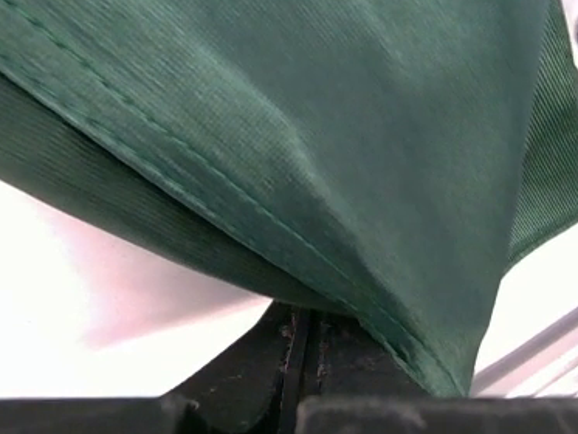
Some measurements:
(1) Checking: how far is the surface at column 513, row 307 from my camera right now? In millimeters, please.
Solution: about 210 mm
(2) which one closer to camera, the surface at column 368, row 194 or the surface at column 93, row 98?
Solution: the surface at column 93, row 98
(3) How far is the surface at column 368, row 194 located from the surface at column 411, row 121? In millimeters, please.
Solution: about 17 mm
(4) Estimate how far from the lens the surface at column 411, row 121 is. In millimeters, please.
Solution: about 113 mm
